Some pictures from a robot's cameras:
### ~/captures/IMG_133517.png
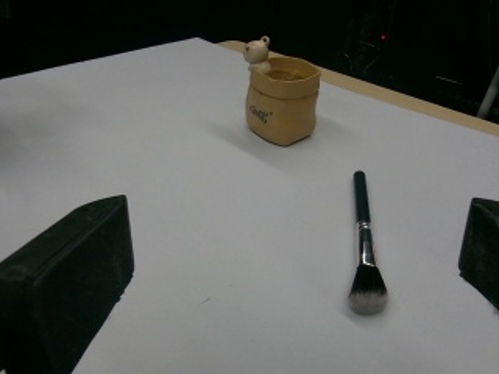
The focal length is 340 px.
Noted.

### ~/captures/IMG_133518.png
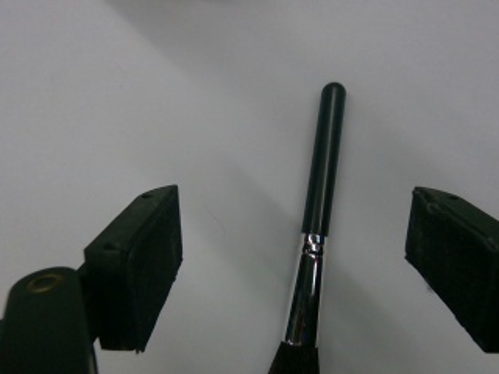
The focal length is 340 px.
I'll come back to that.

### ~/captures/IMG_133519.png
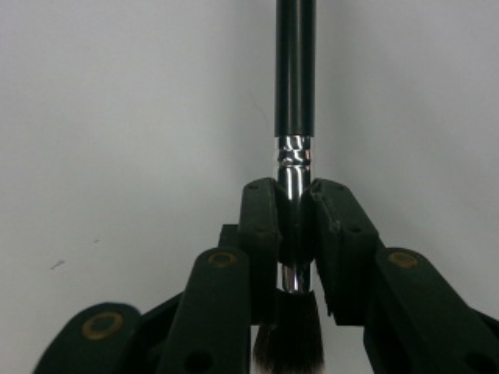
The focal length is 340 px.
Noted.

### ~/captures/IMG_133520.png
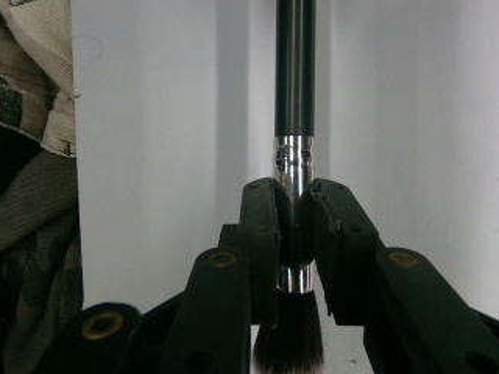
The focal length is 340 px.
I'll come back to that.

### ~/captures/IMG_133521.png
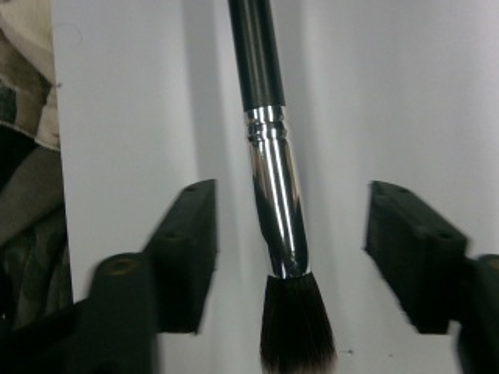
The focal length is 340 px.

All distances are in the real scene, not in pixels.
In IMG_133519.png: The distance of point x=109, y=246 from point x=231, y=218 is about 5.2 cm.
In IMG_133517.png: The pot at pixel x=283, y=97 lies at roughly 34.4 cm from the camera.
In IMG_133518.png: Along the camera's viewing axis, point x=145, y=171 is 16.9 cm out.
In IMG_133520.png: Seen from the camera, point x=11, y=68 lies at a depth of 19.6 cm.
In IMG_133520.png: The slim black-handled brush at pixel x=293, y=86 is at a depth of 8.2 cm.
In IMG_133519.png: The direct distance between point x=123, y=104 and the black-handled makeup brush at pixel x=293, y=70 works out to 8.6 cm.
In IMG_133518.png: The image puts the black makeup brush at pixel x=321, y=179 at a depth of 15.1 cm.
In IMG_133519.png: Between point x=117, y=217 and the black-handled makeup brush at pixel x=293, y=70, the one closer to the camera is the black-handled makeup brush at pixel x=293, y=70.
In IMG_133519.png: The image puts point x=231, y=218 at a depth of 14.2 cm.
